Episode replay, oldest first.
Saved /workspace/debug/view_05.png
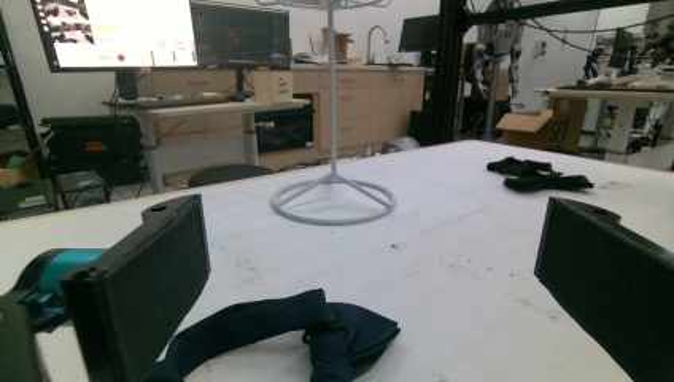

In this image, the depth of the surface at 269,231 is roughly 314 millimeters.
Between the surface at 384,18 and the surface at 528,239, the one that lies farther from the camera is the surface at 384,18.
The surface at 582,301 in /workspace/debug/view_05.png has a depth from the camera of 80 millimeters.
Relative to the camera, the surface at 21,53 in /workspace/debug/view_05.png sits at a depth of 2266 millimeters.
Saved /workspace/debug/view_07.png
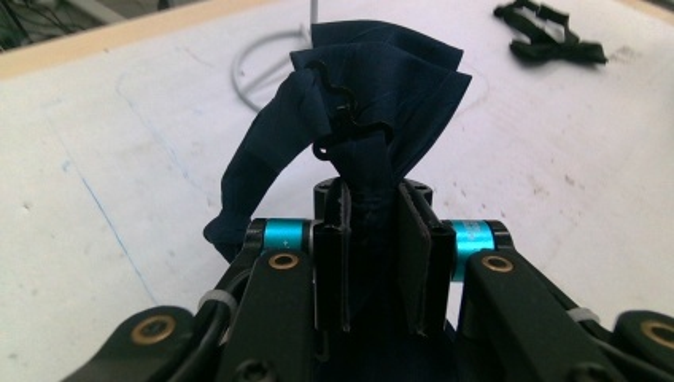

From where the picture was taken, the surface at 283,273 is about 65 millimeters away.
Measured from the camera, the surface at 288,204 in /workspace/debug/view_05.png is 379 millimeters away.
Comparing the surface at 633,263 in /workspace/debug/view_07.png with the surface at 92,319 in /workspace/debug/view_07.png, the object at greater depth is the surface at 633,263 in /workspace/debug/view_07.png.
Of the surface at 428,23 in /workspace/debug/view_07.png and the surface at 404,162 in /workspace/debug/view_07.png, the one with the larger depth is the surface at 428,23 in /workspace/debug/view_07.png.
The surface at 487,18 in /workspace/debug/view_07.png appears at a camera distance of 411 millimeters.
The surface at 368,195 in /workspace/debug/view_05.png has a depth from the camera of 365 millimeters.
